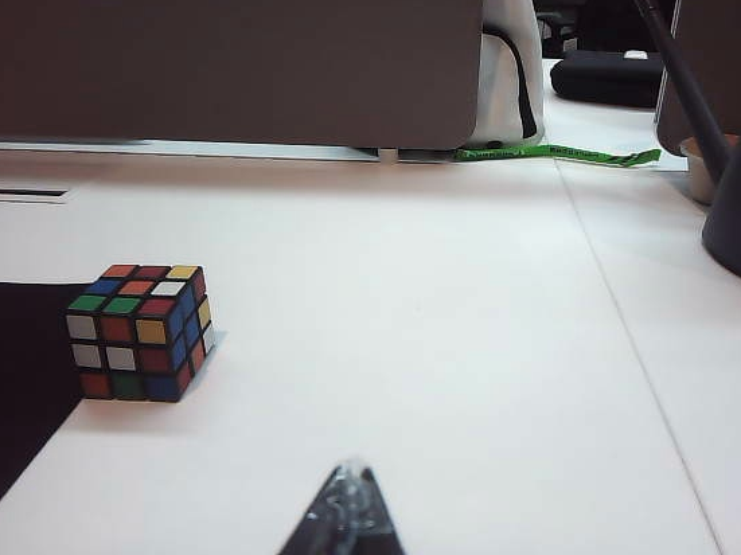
1. Distance of the cube seen at 140,333 from the gripper fingertips?
1: 775 millimetres
2: 463 millimetres
3: 1297 millimetres
4: 276 millimetres
4: 276 millimetres
